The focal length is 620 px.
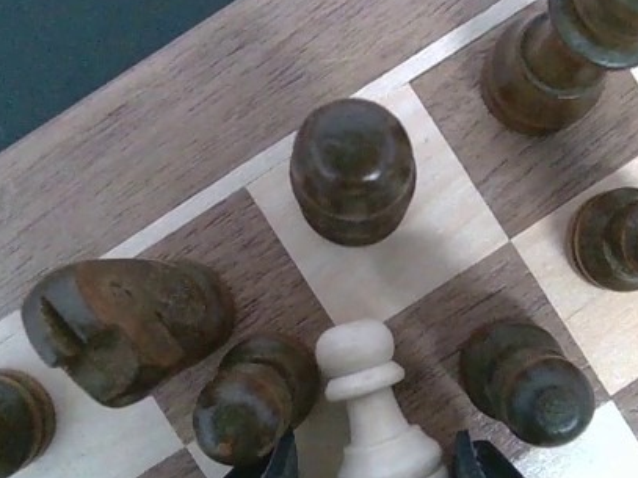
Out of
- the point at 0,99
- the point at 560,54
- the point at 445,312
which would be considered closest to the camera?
the point at 560,54

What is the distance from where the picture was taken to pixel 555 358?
0.07 meters

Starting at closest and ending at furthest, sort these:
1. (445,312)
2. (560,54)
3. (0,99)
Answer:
(560,54) < (445,312) < (0,99)

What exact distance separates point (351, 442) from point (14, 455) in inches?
1.96

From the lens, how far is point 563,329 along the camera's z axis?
0.09m

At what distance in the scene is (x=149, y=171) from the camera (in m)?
0.10

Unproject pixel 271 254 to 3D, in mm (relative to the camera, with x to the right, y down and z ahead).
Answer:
(-7, 3, 98)

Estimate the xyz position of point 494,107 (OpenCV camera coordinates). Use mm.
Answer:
(27, -20, 92)

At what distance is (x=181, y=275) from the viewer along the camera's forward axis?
0.08 metres

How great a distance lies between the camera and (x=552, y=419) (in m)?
0.07

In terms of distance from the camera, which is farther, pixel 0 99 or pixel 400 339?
pixel 0 99

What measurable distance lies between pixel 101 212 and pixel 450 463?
6.8cm

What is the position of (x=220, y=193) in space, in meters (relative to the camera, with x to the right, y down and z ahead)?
(-0.015, -0.007, 0.099)

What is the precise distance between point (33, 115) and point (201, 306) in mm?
69

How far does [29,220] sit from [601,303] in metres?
0.09

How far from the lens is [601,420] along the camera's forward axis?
3.65 inches

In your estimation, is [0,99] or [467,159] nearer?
[467,159]

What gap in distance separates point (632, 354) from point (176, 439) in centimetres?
7.4

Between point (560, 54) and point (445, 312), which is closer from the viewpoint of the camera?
point (560, 54)

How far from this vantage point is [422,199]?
0.10 meters

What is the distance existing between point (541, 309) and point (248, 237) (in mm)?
48

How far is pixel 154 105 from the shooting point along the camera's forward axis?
100 mm

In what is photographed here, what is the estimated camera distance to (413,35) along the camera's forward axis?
0.319 feet
